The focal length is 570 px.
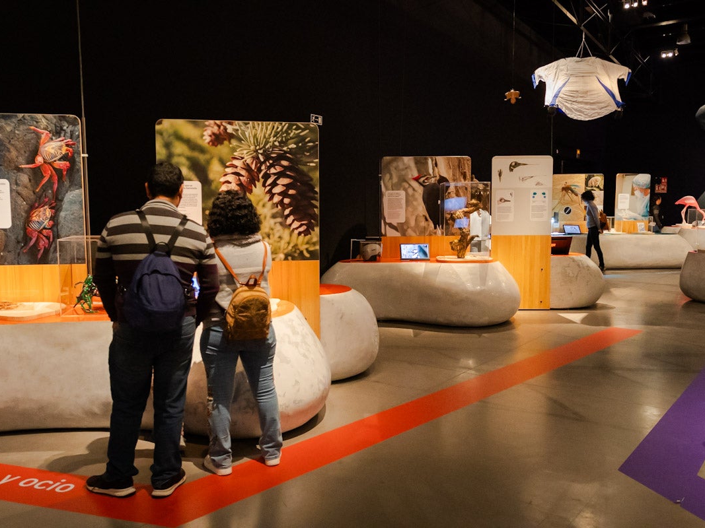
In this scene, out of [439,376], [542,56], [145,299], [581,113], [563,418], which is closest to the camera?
[145,299]

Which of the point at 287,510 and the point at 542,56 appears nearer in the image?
the point at 287,510

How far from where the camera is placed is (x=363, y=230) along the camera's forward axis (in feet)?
25.4

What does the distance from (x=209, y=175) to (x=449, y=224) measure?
4.14 metres

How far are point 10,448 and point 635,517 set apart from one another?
10.8 ft

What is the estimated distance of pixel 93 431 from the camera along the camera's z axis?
3.49 metres

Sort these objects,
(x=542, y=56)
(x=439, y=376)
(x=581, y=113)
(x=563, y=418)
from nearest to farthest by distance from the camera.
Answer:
(x=563, y=418), (x=439, y=376), (x=581, y=113), (x=542, y=56)

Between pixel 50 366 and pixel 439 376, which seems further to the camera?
pixel 439 376

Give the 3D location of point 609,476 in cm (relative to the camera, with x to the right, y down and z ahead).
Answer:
(132, 109, 294)

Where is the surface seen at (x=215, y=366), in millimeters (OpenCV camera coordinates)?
(-700, 526, 2922)

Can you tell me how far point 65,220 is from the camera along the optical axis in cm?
388

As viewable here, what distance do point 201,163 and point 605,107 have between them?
5.51m

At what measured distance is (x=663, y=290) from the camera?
952 cm

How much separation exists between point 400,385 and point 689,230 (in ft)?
38.8

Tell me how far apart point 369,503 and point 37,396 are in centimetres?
211

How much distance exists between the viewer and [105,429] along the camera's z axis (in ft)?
11.5

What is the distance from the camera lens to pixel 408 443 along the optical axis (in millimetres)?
3370

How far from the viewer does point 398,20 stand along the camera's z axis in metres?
8.04

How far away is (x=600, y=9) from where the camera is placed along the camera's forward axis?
11.8 meters

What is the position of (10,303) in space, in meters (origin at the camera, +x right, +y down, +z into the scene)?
(-2.23, 0.26, 3.72)

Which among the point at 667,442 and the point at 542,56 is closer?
the point at 667,442

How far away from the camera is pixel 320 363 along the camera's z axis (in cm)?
369

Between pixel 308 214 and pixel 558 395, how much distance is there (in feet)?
7.51
